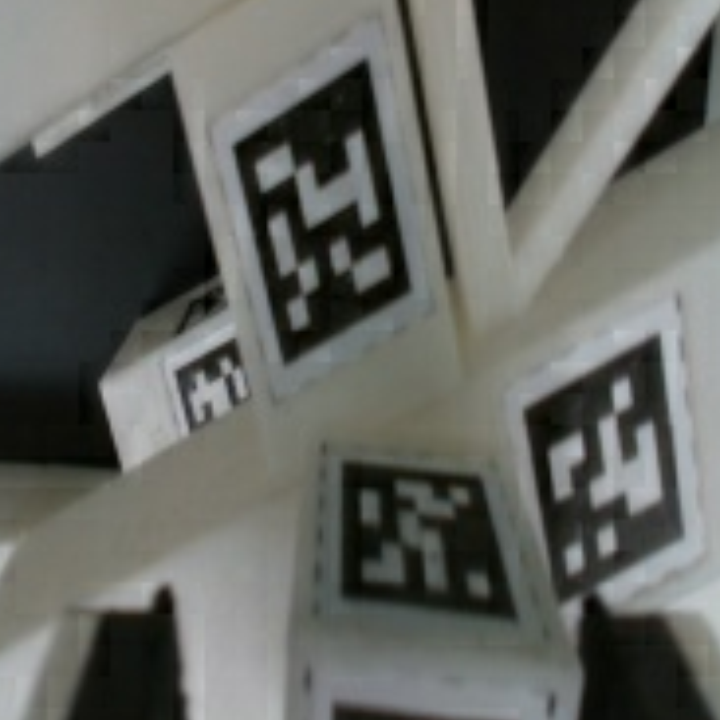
Query: I'd like the distance from the camera to the spot at pixel (x=588, y=53).
Result: 0.176 m or so.
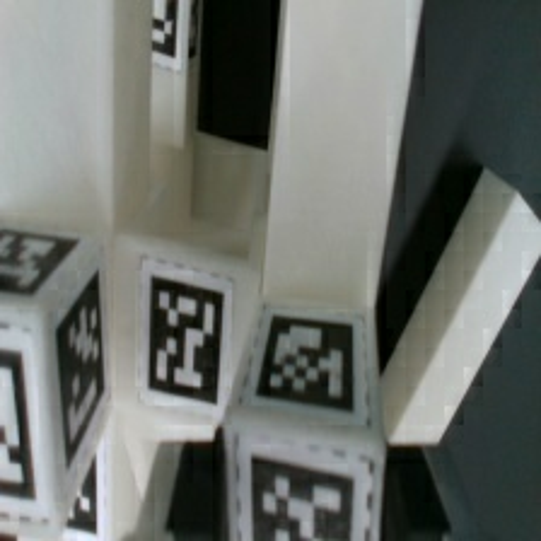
Query: I'd like the distance from the camera to the spot at pixel (x=143, y=223).
Result: 0.116 m or so.
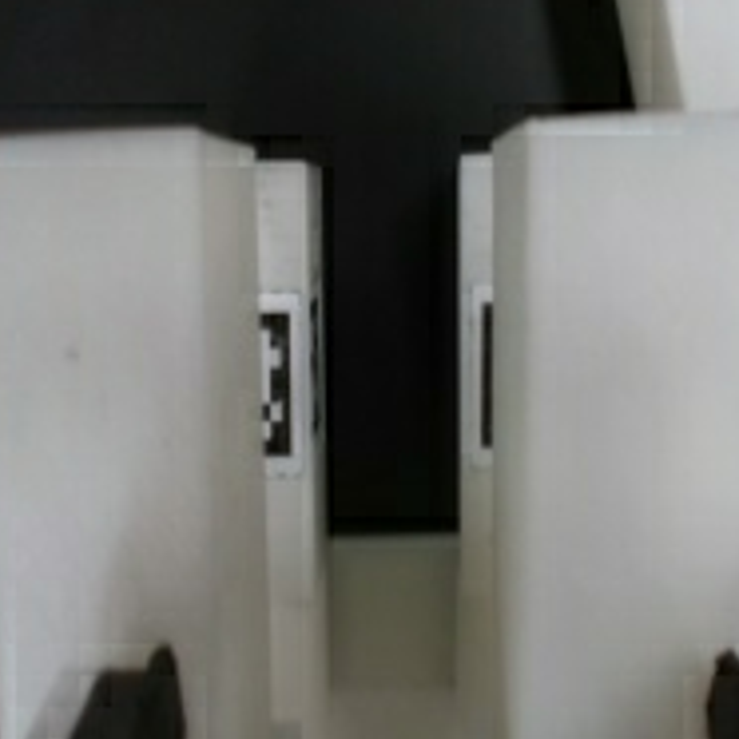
Query: I'd like the distance from the camera to the spot at pixel (x=446, y=256).
Result: 0.175 m or so.
